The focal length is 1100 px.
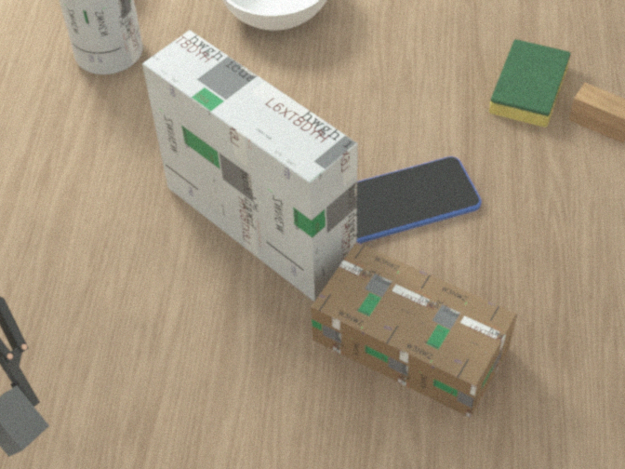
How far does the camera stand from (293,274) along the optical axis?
1.07 m

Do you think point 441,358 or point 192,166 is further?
point 192,166

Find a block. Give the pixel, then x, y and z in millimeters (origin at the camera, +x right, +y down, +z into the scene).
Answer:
(15, 421), at (-230, 144, 844)

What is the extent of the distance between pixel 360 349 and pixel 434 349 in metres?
0.07

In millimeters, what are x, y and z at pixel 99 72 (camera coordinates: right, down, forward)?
(-246, -187, 1259)

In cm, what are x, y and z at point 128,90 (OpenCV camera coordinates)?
(-21.0, -16.5, 125.2)

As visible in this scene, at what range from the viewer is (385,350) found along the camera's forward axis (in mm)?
987

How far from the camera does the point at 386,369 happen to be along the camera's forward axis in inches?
39.87

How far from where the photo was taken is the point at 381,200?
3.730 feet

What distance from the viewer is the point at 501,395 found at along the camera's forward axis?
3.310ft

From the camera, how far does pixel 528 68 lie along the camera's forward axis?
4.010 ft

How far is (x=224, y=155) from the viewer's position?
1.01 metres

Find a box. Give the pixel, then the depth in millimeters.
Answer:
(413,328), 984 millimeters

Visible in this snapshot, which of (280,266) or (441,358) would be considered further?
(280,266)

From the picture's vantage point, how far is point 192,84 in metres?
1.00

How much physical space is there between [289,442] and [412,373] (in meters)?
0.13

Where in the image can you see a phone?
(414, 198)

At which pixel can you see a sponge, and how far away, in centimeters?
(529, 83), 120.9 centimeters

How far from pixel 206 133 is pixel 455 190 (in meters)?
0.28

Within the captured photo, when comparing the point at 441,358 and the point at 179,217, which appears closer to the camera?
the point at 441,358

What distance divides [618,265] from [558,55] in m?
0.27
